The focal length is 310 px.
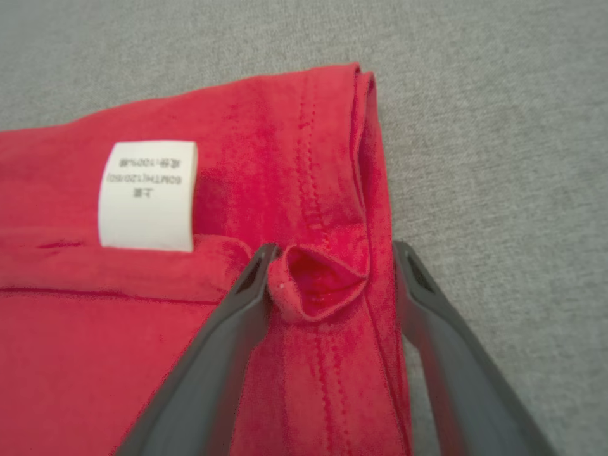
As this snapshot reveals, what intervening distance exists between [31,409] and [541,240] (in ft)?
0.561

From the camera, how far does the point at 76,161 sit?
12.1 centimetres

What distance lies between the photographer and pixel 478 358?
0.062m

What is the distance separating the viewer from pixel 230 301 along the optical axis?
8.2cm

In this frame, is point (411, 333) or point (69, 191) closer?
point (411, 333)

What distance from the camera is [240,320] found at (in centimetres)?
7.7

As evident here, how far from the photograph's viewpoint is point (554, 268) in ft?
0.273

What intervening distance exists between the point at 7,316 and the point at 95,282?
0.148ft

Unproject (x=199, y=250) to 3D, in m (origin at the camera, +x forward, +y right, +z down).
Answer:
(0.100, -0.033, 0.007)

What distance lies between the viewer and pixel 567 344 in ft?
0.252

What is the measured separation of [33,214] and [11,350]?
49 millimetres

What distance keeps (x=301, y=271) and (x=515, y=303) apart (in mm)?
61

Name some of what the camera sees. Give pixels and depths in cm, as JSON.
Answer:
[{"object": "label", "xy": [148, 196], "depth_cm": 9.5}, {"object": "red hem", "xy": [323, 284], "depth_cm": 9.5}]

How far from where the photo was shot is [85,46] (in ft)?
0.588

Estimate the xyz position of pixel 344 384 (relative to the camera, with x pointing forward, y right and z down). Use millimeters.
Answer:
(85, 11, 43)

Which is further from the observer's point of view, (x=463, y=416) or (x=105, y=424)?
(x=105, y=424)

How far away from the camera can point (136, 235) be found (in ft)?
0.327

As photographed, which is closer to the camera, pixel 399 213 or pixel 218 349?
pixel 218 349
